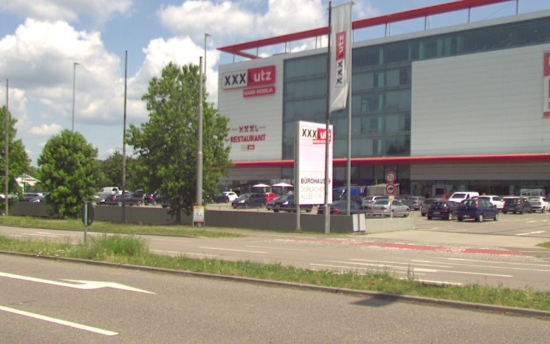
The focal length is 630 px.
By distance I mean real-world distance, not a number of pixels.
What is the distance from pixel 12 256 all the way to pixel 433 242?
18415 millimetres

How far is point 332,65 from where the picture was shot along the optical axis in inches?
1234

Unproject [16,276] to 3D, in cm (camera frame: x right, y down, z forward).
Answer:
(-470, 184, 1113)

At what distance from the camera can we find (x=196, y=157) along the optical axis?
3692 centimetres

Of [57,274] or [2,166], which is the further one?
[2,166]

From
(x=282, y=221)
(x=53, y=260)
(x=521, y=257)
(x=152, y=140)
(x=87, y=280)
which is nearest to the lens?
(x=87, y=280)

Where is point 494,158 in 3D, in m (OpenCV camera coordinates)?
(27.32, -1.61, 80.15)

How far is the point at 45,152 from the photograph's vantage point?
4671cm

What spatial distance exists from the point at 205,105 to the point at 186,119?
148 centimetres

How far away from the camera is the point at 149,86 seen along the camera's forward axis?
3962 cm

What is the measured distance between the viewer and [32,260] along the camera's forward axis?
1378 centimetres

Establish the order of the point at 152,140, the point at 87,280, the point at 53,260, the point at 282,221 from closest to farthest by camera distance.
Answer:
the point at 87,280, the point at 53,260, the point at 152,140, the point at 282,221

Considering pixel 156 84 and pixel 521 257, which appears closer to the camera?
pixel 521 257

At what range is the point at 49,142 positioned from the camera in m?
47.5

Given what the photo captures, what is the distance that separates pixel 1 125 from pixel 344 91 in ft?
125

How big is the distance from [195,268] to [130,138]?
98.8 ft

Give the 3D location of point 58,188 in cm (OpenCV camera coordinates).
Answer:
(-1648, 122, 4704)

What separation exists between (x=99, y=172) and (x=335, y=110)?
81.4ft

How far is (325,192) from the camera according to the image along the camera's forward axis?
3112 cm

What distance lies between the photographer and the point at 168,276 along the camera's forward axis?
1076cm

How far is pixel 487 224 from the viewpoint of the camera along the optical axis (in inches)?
1716

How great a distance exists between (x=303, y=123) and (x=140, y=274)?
22.5 metres

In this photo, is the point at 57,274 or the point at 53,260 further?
the point at 53,260
